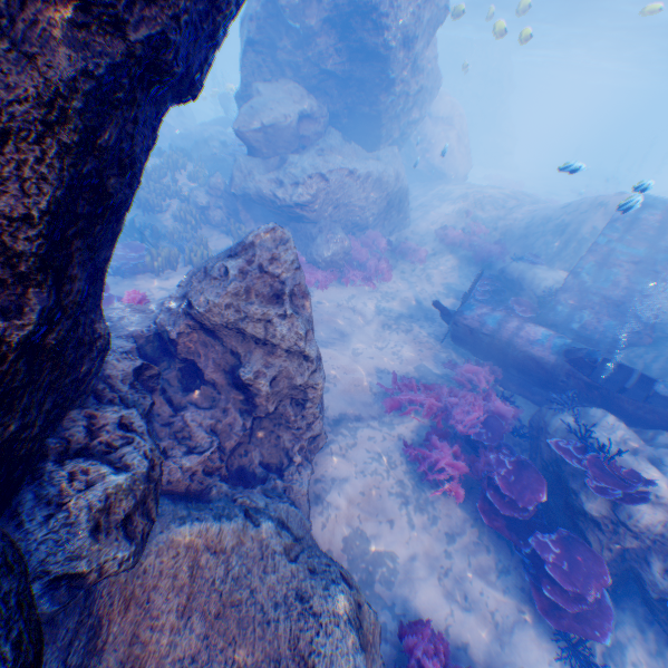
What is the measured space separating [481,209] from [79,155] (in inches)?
737

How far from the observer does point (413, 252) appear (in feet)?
51.0

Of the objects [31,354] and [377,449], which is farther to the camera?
[377,449]

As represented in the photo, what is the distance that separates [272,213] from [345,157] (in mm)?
3422

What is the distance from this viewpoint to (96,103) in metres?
2.19

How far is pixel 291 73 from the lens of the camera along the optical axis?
44.2 ft

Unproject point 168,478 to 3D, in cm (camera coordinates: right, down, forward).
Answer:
(-197, 174, 430)

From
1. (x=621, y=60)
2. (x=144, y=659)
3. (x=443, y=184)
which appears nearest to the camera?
(x=144, y=659)

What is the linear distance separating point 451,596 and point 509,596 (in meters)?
1.10

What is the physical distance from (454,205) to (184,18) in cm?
1824

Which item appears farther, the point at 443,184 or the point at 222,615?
the point at 443,184

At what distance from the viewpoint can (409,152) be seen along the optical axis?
22343 mm

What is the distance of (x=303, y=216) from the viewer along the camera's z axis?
13.2 m

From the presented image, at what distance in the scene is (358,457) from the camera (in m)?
7.29

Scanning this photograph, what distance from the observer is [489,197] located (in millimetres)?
18545

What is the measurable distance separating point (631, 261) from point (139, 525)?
43.1 ft

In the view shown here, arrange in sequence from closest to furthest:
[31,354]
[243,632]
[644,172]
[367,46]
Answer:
[31,354] < [243,632] < [367,46] < [644,172]

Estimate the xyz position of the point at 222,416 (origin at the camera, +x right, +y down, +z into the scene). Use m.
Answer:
(-1.69, 1.26, 5.46)

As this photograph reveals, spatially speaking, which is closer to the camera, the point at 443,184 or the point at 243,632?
the point at 243,632

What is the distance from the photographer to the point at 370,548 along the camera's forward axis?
6.11m

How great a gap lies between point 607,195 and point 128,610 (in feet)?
61.3

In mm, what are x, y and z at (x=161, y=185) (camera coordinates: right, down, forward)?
(-7324, -6295, 15374)

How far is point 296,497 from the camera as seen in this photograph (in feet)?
18.9
